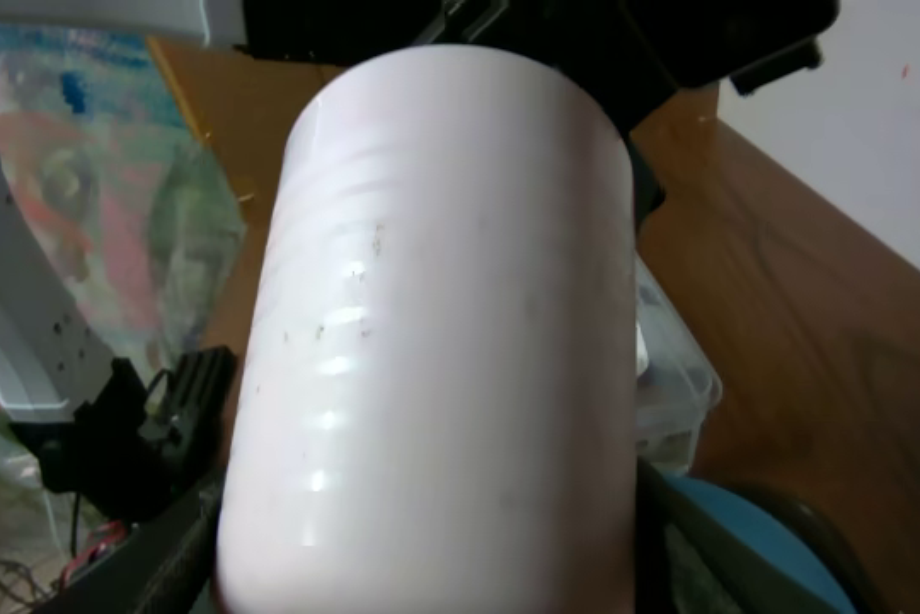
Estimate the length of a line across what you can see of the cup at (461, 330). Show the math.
Actual span ≈ 6.1 cm
Edge pixels: (253, 329), (633, 332)
Span in the image = sqrt((633 - 253)^2 + (332 - 329)^2) = 380 px
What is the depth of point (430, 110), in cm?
8.5
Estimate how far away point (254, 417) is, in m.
0.08
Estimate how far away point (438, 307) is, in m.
0.07
